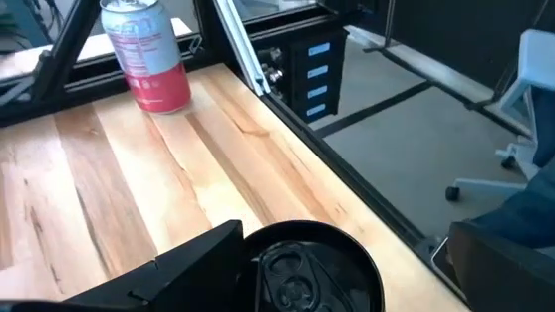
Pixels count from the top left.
### Would moving the gripper 40 cm in its pointing direction leave it still before the red can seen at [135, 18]?
Nope

### How much higher or lower than the tool line is the red can, as seen by the wrist camera? Reply in plain English.
Move 9.9 cm up.

### Does the end effector need a leftward or rightward shift to align with the red can? Reply in plain English.
Confirmed: left.

